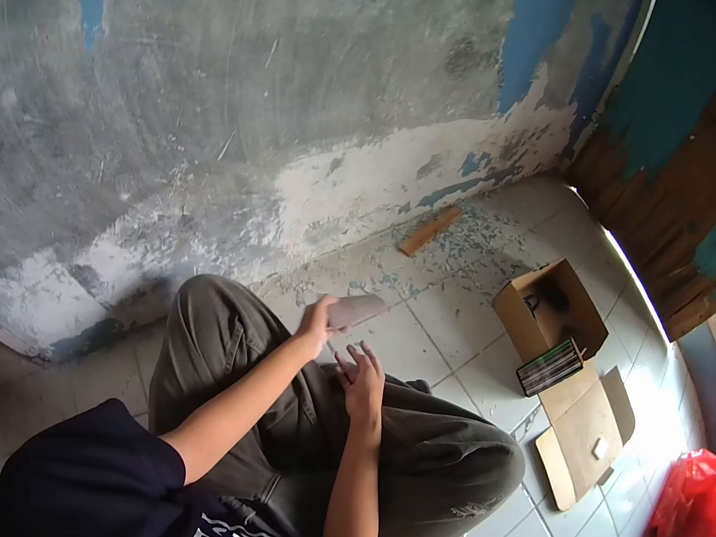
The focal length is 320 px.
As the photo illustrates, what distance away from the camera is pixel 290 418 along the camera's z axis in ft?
1.415

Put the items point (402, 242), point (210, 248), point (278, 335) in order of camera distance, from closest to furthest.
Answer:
point (278, 335) < point (210, 248) < point (402, 242)

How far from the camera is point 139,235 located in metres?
0.408

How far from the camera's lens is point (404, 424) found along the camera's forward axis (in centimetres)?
40.4

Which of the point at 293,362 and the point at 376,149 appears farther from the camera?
the point at 376,149

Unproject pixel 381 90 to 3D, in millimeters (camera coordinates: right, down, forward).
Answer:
(44, -286, 452)

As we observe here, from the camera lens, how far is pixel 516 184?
1.094 m

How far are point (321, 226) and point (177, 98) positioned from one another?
0.418 metres

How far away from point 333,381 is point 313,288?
0.878 ft

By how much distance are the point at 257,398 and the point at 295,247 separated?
371mm

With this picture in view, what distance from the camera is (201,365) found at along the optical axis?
38.3 centimetres

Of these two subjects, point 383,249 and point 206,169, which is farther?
point 383,249

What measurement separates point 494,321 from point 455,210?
1.200ft

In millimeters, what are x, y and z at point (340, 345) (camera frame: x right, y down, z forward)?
(-36, 161, 651)

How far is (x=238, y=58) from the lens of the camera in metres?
0.293

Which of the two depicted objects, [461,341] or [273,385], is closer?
[273,385]

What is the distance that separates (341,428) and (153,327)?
48.0 cm

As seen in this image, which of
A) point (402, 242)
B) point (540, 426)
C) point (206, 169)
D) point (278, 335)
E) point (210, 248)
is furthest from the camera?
point (402, 242)

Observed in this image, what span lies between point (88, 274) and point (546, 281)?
1.049 m

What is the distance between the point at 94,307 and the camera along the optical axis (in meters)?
0.449

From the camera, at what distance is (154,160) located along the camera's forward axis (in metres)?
0.334

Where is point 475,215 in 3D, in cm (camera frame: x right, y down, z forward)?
(37.2, -16.5, 93.6)

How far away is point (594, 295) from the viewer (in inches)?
32.60
